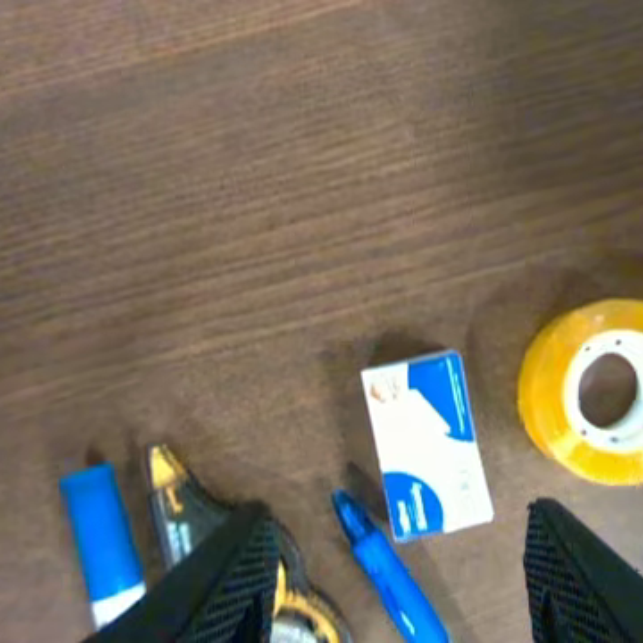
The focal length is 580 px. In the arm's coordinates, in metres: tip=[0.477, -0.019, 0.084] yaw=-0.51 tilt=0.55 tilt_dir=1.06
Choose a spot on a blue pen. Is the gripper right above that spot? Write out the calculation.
Blue pen: pixel (413, 615)
Going straight down, the gripper lands at: (404, 460)
Offset right in the picture ≈ 0.003 m
Offset up in the picture ≈ -0.048 m
Picture right, in the arm's axes = (cos(yaw), sin(yaw)) = (cos(-0.51), sin(-0.51)) = (0.873, -0.488)
Picture up, in the arm's axes = (-sin(yaw), cos(yaw)) = (0.488, 0.873)
Move = offset right × picture right + offset up × picture up = 0.003 × (0.873, -0.488) + (-0.048) × (0.488, 0.873) = (-0.021, -0.043) m
New position = tip + move = (0.477, -0.019) + (-0.021, -0.043) = (0.456, -0.062) m
Distance to move = √((-0.021)² + (-0.043)²) = 0.048 m
Lined up (within 0.02 m)? 0.048 ≥ 0.02, so no
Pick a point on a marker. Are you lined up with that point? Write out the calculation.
Marker: pixel (104, 538)
Going straight down, the gripper lands at: (404, 460)
Offset right in the picture ≈ -0.091 m
Offset up in the picture ≈ -0.024 m
Picture right, in the arm's axes = (cos(yaw), sin(yaw)) = (cos(-0.51), sin(-0.51)) = (0.873, -0.488)
Picture up, in the arm's axes = (-sin(yaw), cos(yaw)) = (0.488, 0.873)
Move = offset right × picture right + offset up × picture up = -0.091 × (0.873, -0.488) + (-0.024) × (0.488, 0.873) = (-0.091, 0.023) m
New position = tip + move = (0.477, -0.019) + (-0.091, 0.023) = (0.386, 0.004) m
Distance to move = √((-0.091)² + 0.023²) = 0.094 m
Lined up (within 0.02 m)? 0.094 ≥ 0.02, so no
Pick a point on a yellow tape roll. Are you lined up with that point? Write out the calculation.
Yellow tape roll: pixel (618, 454)
Going straight down, the gripper lands at: (404, 460)
Offset right in the picture ≈ 0.064 m
Offset up in the picture ≈ 0.002 m
Picture right, in the arm's axes = (cos(yaw), sin(yaw)) = (cos(-0.51), sin(-0.51)) = (0.873, -0.488)
Picture up, in the arm's axes = (-sin(yaw), cos(yaw)) = (0.488, 0.873)
Move = offset right × picture right + offset up × picture up = 0.064 × (0.873, -0.488) + 0.002 × (0.488, 0.873) = (0.057, -0.029) m
New position = tip + move = (0.477, -0.019) + (0.057, -0.029) = (0.534, -0.048) m
Distance to move = √(0.057² + (-0.029)²) = 0.064 m
Lined up (within 0.02 m)? 0.064 ≥ 0.02, so no
